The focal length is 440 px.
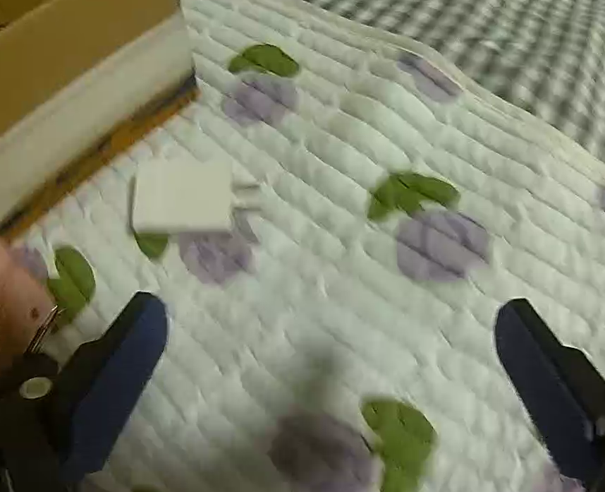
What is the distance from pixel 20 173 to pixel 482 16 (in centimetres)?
32.6

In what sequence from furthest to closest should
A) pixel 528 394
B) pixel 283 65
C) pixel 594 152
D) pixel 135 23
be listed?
pixel 283 65 → pixel 594 152 → pixel 135 23 → pixel 528 394

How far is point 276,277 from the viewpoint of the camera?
0.719 ft

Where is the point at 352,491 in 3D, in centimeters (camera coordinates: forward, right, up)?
(16.6, 1.9, -10.7)

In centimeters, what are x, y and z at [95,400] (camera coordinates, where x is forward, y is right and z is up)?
(7.6, -4.1, -3.2)

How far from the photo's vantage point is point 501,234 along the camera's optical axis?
0.207 m

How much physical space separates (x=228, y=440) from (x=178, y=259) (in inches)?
3.82

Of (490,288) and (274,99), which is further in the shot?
(274,99)

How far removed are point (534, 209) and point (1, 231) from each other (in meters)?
0.297

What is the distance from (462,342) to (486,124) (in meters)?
0.124

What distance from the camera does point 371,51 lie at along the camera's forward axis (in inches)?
9.83

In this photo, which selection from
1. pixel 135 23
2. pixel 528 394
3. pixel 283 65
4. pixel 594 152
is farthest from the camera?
pixel 283 65

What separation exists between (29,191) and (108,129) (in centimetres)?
5.9

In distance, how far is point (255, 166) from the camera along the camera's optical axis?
0.812 feet

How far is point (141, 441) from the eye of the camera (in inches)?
7.04

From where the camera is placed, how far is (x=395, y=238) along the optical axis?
0.220 m

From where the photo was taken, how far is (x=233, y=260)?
0.225 meters

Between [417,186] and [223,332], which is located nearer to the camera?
[223,332]

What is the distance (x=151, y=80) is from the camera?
22.7 cm

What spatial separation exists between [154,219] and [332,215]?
94 millimetres

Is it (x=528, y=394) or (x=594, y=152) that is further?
(x=594, y=152)

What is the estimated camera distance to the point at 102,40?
0.595ft

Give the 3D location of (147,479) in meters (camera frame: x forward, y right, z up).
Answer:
(0.170, -0.071, -0.109)
